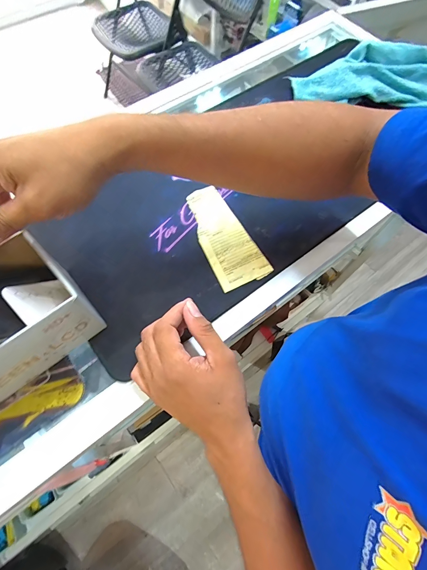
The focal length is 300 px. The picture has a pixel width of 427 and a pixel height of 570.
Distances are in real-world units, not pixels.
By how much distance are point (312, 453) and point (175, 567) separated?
1.223 m

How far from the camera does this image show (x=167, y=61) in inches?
69.23

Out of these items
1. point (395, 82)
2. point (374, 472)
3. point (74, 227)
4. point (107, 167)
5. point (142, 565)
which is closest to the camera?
point (374, 472)

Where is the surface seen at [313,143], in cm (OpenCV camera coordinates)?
(8.8, -12.4, 26.7)

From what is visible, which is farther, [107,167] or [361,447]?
[107,167]

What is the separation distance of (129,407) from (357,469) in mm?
225

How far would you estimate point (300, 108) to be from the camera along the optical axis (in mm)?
267

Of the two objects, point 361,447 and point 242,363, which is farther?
point 242,363

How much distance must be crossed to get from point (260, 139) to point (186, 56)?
1.887 meters

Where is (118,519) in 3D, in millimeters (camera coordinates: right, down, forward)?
(-350, 859, 1116)

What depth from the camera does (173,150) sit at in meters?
0.262

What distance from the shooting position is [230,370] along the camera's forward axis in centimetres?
28.8

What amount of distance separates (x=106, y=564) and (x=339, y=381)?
128.8cm

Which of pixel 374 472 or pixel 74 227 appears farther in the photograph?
pixel 74 227

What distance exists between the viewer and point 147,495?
115.8cm

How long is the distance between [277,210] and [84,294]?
0.277 metres

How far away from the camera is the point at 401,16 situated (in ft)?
2.314

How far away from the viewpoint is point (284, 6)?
1.485 metres

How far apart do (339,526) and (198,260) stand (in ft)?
0.957

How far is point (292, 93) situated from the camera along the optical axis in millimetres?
515

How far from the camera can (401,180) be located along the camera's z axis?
0.799 ft

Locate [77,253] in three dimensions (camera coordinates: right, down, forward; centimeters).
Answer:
(-17.3, -4.0, 38.4)

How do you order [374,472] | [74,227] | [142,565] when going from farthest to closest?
1. [142,565]
2. [74,227]
3. [374,472]
